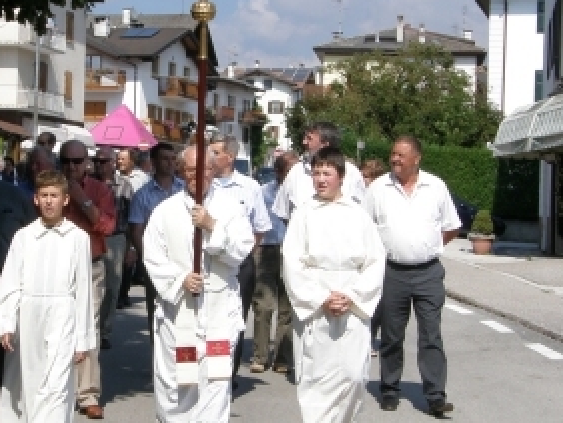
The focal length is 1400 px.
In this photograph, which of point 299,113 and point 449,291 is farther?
point 299,113

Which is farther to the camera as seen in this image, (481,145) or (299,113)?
(299,113)

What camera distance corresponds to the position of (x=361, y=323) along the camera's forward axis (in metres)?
7.91

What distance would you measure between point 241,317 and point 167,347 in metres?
0.45

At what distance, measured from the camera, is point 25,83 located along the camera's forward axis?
72026mm

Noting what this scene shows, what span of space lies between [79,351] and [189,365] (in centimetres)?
64

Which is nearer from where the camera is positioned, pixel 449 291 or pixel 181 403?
pixel 181 403

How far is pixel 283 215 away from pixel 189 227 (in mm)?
4035

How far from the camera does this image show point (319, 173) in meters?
8.02

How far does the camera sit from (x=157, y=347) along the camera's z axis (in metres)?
7.87

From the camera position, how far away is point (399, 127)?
56.3 m

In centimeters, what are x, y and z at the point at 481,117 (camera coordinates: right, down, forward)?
(784, -370, 5531)

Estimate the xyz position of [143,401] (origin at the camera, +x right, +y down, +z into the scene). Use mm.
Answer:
(-993, 1367, 10013)

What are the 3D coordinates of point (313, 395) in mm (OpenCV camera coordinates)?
(175, 1015, 7748)

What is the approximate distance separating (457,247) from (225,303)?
91.1 feet

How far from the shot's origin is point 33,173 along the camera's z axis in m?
11.3

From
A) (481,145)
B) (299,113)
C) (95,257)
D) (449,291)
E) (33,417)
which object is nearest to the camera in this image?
(33,417)

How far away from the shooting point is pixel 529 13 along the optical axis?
60.2 m

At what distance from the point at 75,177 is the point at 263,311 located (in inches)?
87.4

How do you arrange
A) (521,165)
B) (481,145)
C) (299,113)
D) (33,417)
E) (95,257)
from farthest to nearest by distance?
1. (299,113)
2. (481,145)
3. (521,165)
4. (95,257)
5. (33,417)

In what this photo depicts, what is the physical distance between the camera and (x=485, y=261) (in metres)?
28.6

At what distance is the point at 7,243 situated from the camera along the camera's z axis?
9.24 metres

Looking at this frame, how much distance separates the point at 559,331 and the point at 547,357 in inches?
73.2
